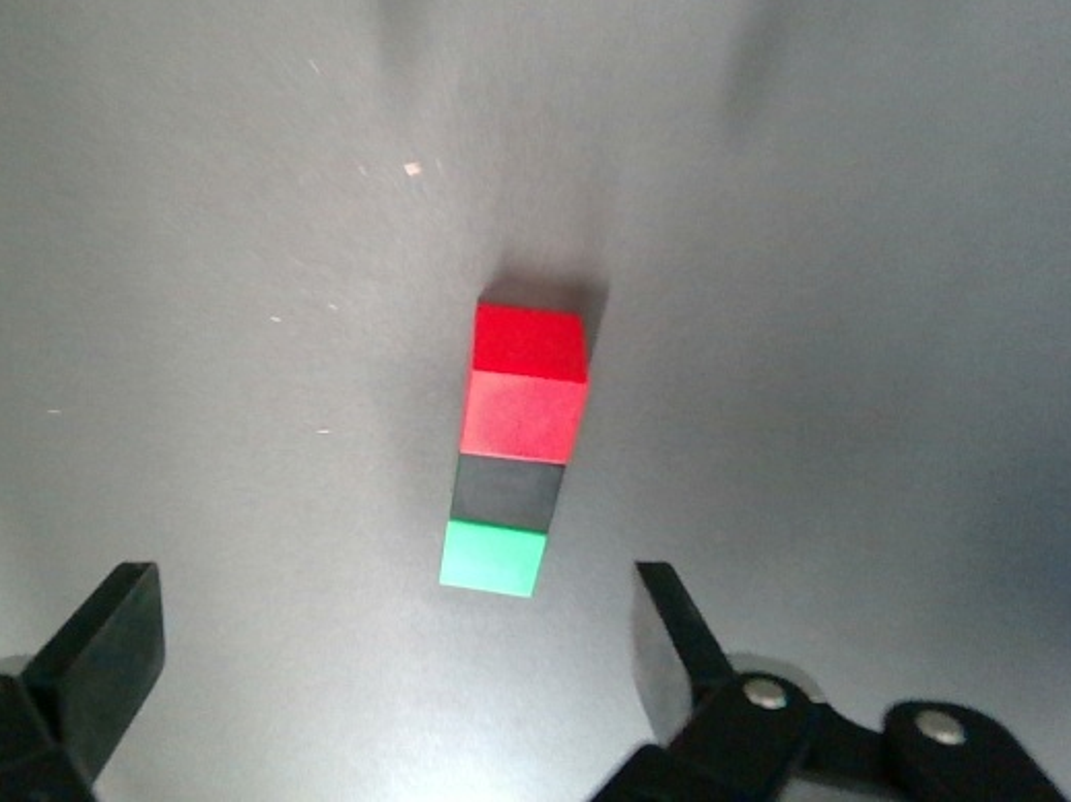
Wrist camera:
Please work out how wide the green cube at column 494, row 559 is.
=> Approx. 3.4 centimetres
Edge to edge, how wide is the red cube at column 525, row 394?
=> Approx. 3.5 centimetres
